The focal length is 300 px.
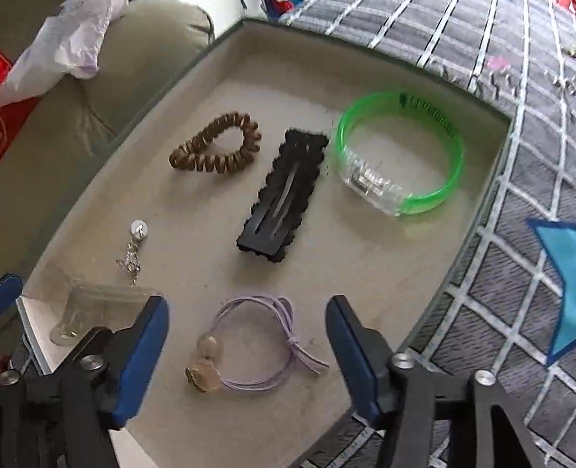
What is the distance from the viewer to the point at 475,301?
13.8 cm

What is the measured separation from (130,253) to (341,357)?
0.149m

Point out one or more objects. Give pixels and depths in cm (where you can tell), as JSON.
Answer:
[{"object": "tray", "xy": [352, 51], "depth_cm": 16.9}, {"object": "hair tie", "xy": [254, 345]}]

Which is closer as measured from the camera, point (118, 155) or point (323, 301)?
point (323, 301)

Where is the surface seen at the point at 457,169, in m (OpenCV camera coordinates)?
(0.093, -0.034, 0.145)

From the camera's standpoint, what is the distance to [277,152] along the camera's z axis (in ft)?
0.601

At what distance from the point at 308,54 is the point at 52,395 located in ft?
0.761

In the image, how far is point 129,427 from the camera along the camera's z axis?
0.478ft

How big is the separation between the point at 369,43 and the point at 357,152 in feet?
0.371

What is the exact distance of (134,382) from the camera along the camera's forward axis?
0.073m

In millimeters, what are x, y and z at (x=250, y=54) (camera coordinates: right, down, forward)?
(-26, -142, 209)

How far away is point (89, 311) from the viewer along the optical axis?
161 millimetres

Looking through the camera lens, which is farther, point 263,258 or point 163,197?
point 163,197

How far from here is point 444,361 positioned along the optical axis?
13.2 centimetres

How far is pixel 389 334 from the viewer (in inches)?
5.52

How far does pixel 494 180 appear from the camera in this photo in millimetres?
120

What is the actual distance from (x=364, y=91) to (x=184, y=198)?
0.138 m

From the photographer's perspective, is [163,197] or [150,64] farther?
[150,64]
